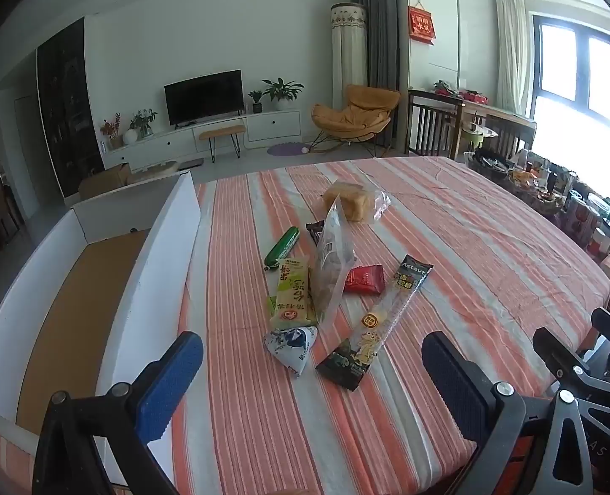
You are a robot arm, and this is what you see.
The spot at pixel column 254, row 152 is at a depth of 9 feet.
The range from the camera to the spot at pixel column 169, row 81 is 7 feet.
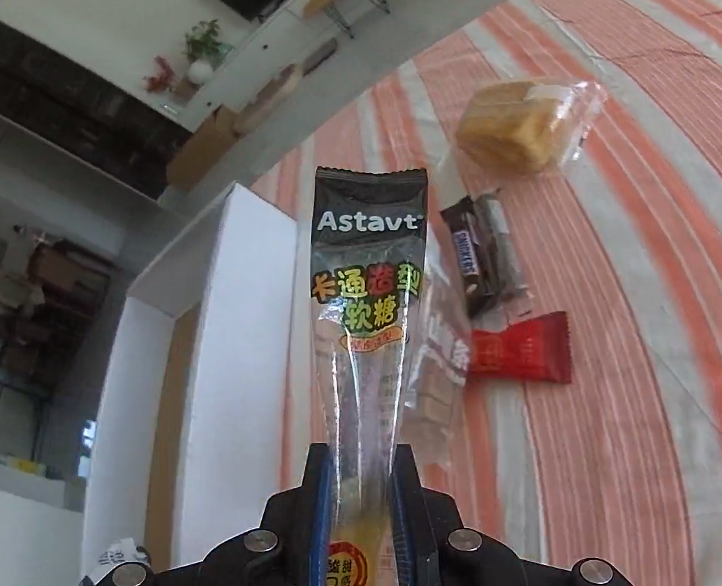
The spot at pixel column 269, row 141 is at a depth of 8 feet.
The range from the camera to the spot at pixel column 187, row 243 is 2 feet.
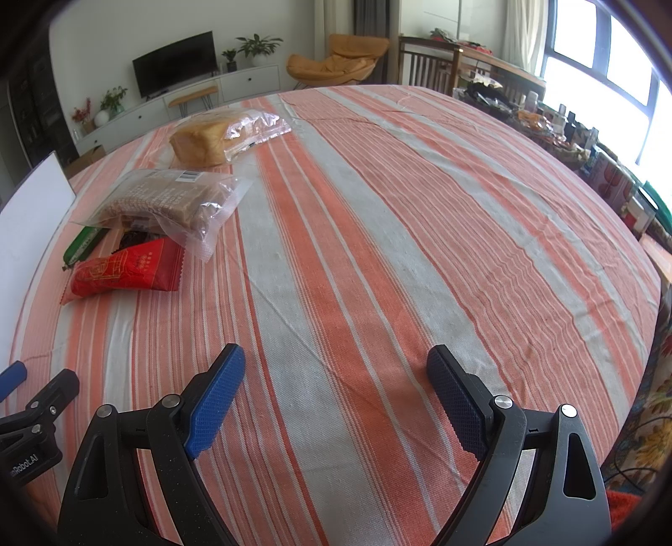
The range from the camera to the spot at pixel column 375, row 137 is 1 foot.
